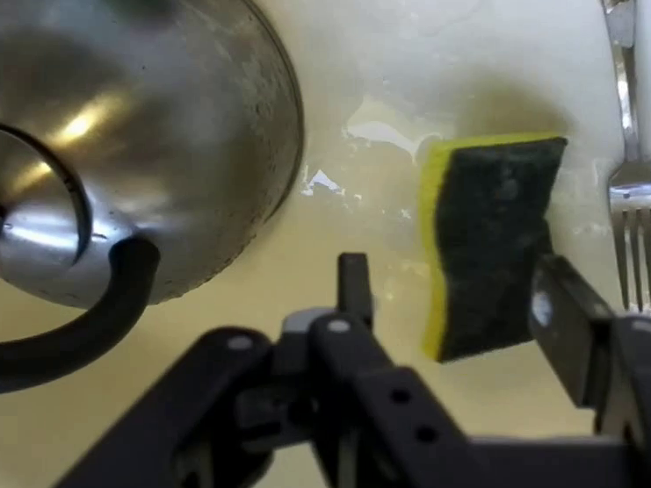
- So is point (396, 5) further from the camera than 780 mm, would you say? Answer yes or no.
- No
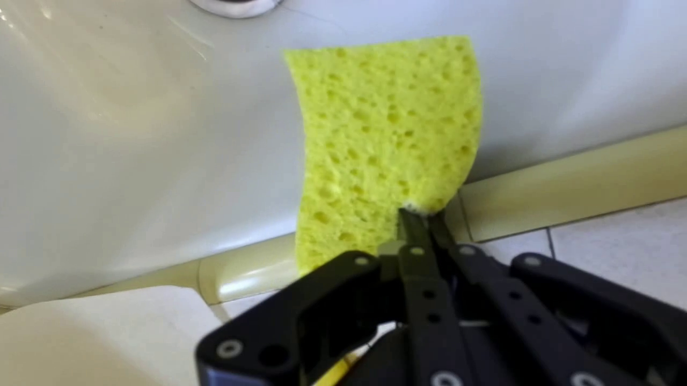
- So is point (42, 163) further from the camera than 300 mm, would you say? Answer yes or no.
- Yes
